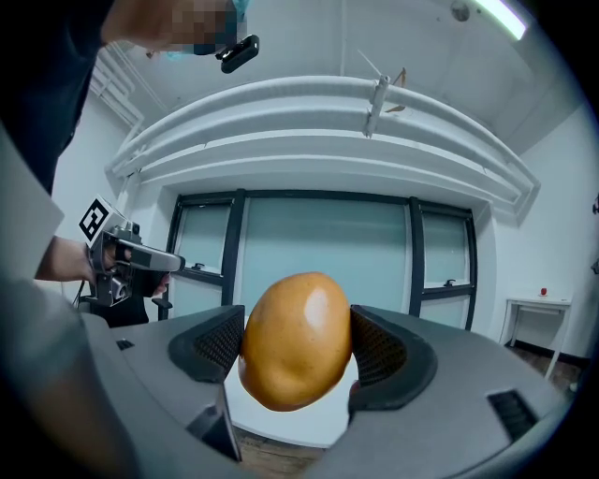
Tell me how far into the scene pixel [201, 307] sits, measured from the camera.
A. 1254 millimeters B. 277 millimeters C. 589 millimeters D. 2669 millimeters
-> A
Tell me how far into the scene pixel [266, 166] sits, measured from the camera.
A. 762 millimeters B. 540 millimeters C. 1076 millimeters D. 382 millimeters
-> C
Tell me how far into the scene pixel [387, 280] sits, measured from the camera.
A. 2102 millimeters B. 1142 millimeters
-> B
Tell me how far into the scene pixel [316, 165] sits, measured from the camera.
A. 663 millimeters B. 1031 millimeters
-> B
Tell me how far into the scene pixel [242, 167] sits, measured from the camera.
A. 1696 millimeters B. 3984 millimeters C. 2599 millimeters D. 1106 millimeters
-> D
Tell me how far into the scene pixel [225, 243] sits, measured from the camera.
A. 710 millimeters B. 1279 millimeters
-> B
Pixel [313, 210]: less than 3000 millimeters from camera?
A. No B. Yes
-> B
